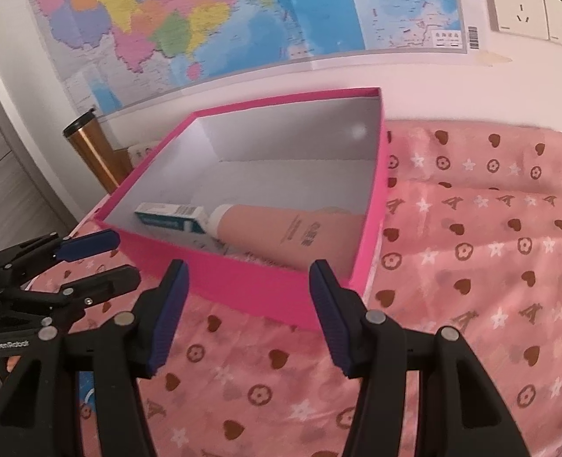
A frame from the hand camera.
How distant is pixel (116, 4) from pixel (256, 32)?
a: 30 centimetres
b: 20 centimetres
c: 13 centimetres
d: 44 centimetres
a
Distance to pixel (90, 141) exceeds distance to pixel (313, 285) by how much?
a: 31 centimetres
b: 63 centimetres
a
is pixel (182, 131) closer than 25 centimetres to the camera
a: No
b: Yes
a
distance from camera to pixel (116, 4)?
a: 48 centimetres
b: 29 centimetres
b
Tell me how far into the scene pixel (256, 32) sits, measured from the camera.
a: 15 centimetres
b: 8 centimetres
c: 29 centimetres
c
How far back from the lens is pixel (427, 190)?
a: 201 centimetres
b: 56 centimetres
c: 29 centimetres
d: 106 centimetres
c
